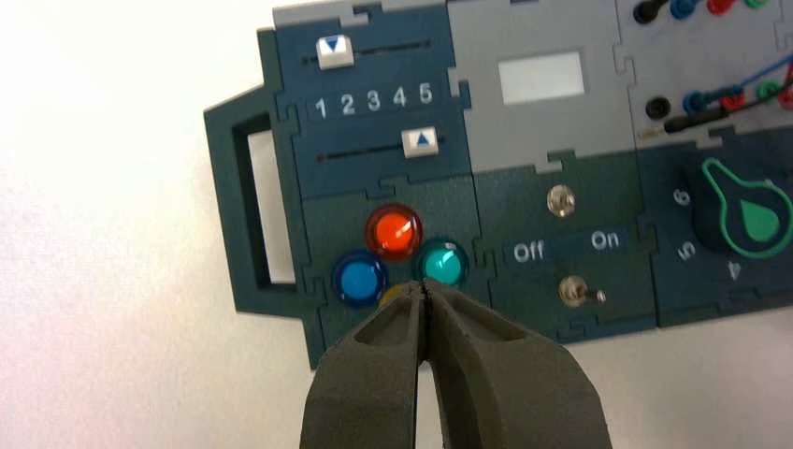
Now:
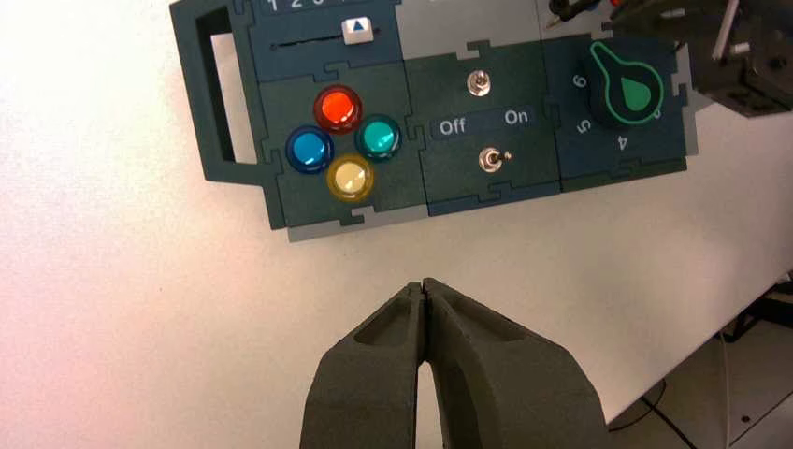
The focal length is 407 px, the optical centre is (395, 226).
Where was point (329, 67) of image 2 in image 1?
[385, 183]
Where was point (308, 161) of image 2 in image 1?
[356, 292]
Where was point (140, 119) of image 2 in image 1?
[166, 213]
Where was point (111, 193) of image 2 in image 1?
[130, 294]
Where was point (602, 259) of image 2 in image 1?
[686, 377]
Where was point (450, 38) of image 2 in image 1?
[528, 148]
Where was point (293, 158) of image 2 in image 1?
[339, 288]
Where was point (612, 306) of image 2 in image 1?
[697, 432]
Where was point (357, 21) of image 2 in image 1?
[422, 134]
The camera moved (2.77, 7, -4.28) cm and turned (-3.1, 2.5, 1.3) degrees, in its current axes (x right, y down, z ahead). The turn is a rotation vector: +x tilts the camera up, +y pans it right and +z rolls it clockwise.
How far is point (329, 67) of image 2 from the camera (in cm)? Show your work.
In image 1: (385, 183)
Lens distortion: small
With the camera's turn undone = (385, 183) rotated by (3.1, -2.5, -1.3) degrees = (366, 161)
Parallax in y = 161 - 67 = 94 px
Pixels from centre = 161 - 226 = -65 px
Depth = (focal length · move down - pixels from centre · move ahead) / parallax = (407 · 7 - (-65) · (-4.28)) / 94 = (2849 - 278.2) / 94 = 2570.8 / 94 = 27.3 cm
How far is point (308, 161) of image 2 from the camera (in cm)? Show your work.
In image 1: (356, 292)
Lens distortion: small
With the camera's turn undone = (356, 292) rotated by (3.1, -2.5, -1.3) degrees = (340, 271)
Parallax in y = 271 - 161 = 110 px
Pixels from centre = 271 - 226 = 45 px
Depth = (focal length · move down - pixels from centre · move ahead) / parallax = (407 · 7 - 45 · (-4.28)) / 110 = (2849 - (-192.6)) / 110 = 3041.6 / 110 = 27.7 cm
